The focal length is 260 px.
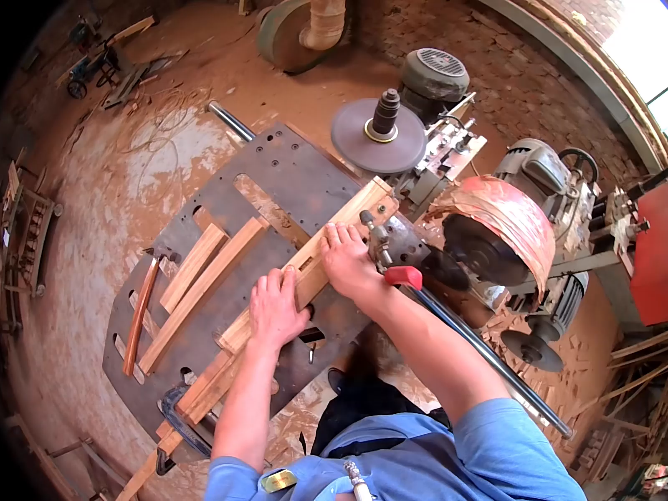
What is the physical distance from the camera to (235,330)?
472 millimetres

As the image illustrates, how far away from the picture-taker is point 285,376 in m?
0.49

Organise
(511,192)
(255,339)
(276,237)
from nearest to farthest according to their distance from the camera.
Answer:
(511,192) → (255,339) → (276,237)

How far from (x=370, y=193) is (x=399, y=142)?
166 mm

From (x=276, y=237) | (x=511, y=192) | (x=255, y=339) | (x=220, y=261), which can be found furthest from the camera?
(x=276, y=237)

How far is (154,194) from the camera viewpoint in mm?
1405

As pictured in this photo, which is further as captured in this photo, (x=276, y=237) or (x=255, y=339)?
(x=276, y=237)

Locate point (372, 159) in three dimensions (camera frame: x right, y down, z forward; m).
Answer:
(0.089, -0.217, 0.576)

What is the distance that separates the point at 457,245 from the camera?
1.551ft

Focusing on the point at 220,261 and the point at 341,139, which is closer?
the point at 220,261

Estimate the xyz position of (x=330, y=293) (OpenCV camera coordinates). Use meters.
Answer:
(-0.007, 0.087, 0.516)

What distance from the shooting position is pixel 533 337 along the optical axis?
547 millimetres

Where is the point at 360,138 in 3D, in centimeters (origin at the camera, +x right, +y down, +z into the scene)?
(5.8, -26.9, 57.6)

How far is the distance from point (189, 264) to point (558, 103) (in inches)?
73.67

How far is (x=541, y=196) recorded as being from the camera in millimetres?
363

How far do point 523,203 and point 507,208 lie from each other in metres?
0.04

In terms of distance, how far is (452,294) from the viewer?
35.02 inches

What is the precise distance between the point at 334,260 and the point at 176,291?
0.37 meters

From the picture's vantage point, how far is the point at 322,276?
0.48 meters

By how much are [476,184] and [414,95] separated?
495 mm

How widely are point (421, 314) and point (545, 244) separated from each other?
0.754 ft

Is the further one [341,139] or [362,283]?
[341,139]

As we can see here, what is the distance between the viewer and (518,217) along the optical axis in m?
0.30
